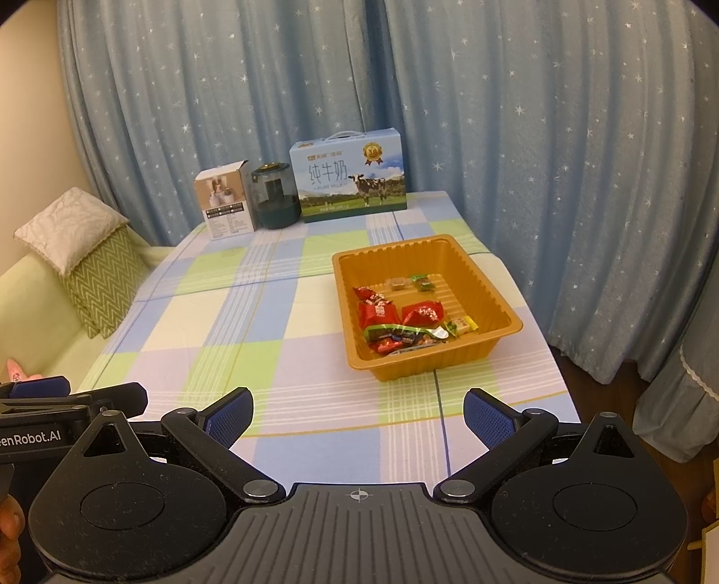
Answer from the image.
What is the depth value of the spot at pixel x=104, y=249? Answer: 114.2 cm
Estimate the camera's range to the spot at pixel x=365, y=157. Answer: 76.5 cm
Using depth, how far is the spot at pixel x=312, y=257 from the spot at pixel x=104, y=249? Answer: 110.4 cm
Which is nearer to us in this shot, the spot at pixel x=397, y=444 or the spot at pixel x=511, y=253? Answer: the spot at pixel x=397, y=444
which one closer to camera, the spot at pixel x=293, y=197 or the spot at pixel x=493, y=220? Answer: the spot at pixel x=293, y=197
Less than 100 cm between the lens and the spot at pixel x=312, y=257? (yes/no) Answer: yes
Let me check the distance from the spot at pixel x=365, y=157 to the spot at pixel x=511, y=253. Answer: 59.5 cm
